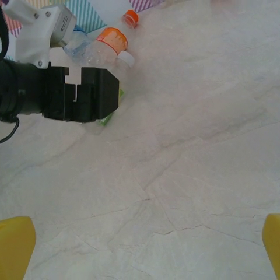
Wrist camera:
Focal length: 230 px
- depth of the orange-capped bottle at pixel (109,44): 44cm
- tool-frame planar end effector move to the orange-capped bottle at pixel (109,44): left: 7cm; up: 5cm
